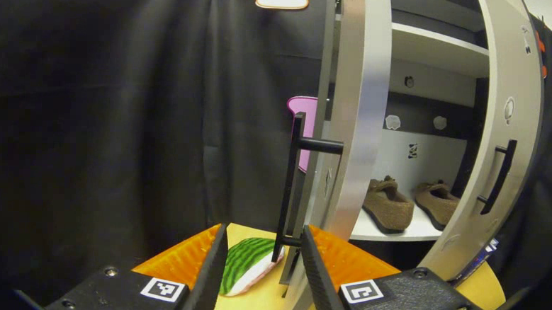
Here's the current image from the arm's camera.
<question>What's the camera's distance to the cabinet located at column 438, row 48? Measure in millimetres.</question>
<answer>308 millimetres, roughly.</answer>
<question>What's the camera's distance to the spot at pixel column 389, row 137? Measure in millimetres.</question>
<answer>520 millimetres, roughly.</answer>
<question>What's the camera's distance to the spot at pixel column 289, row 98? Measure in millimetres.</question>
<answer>656 millimetres, roughly.</answer>
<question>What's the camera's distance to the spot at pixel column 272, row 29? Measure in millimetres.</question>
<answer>592 millimetres, roughly.</answer>
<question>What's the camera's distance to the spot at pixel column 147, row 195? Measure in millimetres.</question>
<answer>511 millimetres, roughly.</answer>
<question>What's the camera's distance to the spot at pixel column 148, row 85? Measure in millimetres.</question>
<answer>456 millimetres, roughly.</answer>
